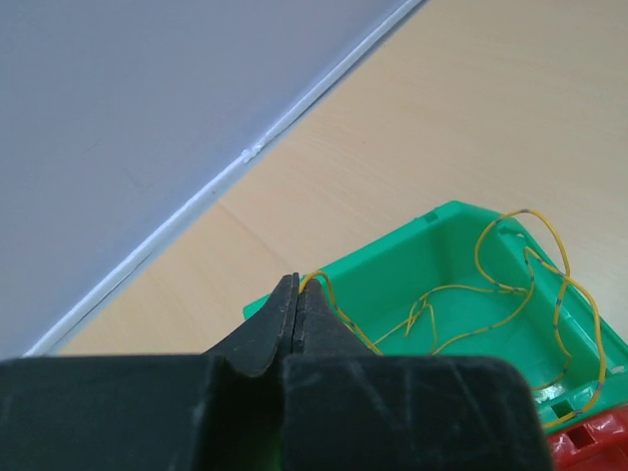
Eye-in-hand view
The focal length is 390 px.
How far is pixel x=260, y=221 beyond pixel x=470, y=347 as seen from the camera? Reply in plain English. The additional distance from the camera to pixel x=260, y=221, beyond pixel x=470, y=347, is 13.2 cm.
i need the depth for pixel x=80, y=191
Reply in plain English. The distance from the camera to pixel x=80, y=191 comes out to 36.0 cm.
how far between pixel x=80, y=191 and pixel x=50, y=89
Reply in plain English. The distance of pixel x=80, y=191 from pixel x=50, y=89 is about 9.1 cm.
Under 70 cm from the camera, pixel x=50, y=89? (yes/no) yes
